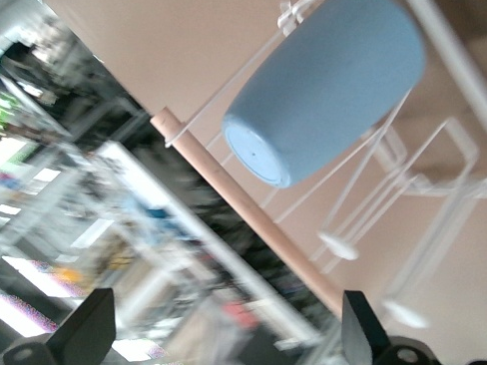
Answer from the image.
According to the wrist camera, the light-blue cup at (328,87) sits relative to the claw's center line at 3.9 inches up.
According to the wrist camera, the wooden rod at (249,212) sits relative to the claw's center line at 0.9 inches up.
From the hand's current position, the light-blue cup at (328,87) is to the right.
Laterally, the wooden rod at (249,212) lies away from the gripper tips by 0.3 inches right.
Along the gripper's pointing direction, the wooden rod at (249,212) lies ahead of the fingertips by 3.9 inches.
